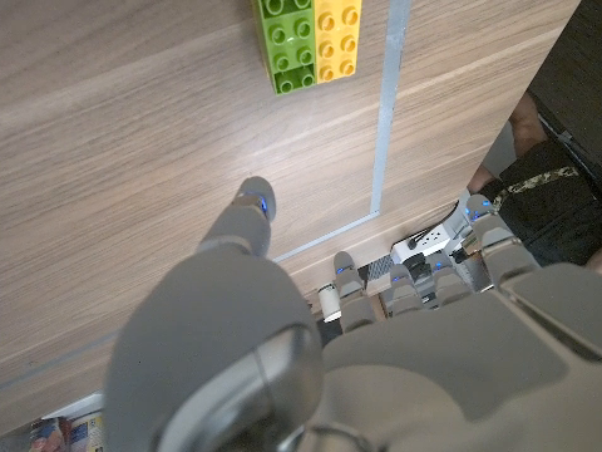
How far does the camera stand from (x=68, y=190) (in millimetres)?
257

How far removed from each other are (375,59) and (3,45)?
0.242 metres

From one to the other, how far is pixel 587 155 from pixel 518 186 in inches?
24.97

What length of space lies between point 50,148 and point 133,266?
0.182 metres

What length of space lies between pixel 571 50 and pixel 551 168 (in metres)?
0.642

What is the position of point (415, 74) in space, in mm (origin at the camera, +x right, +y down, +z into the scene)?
(117, -140, 276)

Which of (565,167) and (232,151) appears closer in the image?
(232,151)

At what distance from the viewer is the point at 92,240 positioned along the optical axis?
0.314 metres

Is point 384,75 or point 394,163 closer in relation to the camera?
point 384,75

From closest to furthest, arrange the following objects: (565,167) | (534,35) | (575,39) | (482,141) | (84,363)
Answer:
1. (534,35)
2. (482,141)
3. (84,363)
4. (565,167)
5. (575,39)

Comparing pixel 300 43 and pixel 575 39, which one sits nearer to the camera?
pixel 300 43

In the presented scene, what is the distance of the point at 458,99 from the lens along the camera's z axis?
330mm

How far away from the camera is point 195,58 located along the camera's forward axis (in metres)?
0.205

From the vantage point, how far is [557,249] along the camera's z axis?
1.095 m

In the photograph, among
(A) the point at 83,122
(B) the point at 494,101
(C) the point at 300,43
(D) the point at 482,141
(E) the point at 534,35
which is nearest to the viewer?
(C) the point at 300,43

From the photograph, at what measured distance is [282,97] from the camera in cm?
25.0

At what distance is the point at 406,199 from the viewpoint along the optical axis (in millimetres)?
505

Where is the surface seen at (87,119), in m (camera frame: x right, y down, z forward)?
(-0.146, -0.067, 0.216)

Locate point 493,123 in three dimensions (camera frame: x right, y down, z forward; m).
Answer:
(0.295, -0.143, 0.399)

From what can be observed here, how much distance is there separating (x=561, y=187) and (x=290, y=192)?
138.4cm

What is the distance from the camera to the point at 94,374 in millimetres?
642

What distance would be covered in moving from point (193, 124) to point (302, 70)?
101mm

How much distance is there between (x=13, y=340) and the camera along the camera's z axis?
1.373 feet
